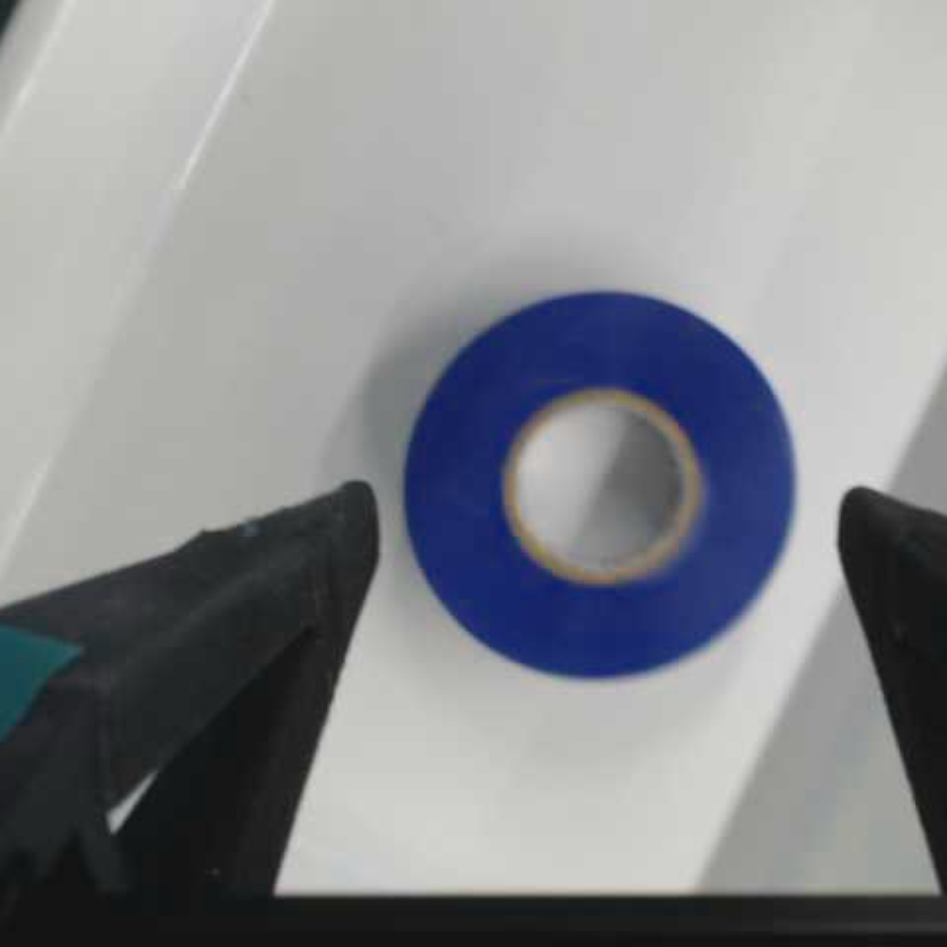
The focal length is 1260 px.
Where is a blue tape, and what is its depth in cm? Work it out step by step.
Pixel: (644, 346)
Edges: (405, 485), (792, 485)
Size in the image = 792 - 405 = 387 px
Actual size ≈ 7.3 cm
Depth = focal length · actual size / size in the image = 1260 · 7.3 / 387 = 23.8 cm
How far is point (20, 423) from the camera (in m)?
0.245
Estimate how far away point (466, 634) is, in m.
0.256
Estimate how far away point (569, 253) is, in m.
0.255
